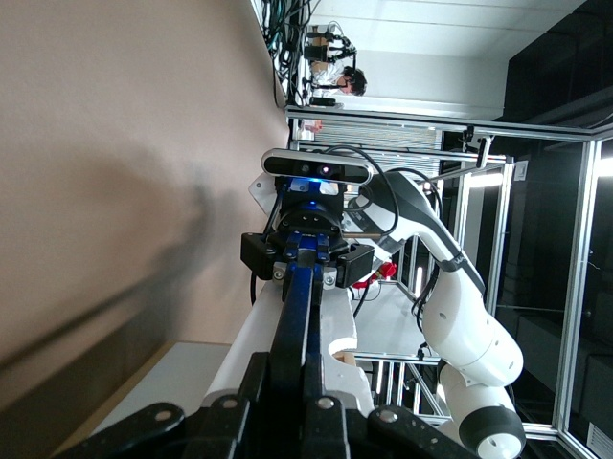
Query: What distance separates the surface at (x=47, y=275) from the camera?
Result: Approx. 22.2 cm
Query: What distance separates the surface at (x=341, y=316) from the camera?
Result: Approx. 25.6 cm
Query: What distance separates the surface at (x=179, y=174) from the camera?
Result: Approx. 41.8 cm
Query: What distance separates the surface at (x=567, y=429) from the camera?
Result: Approx. 143.2 cm
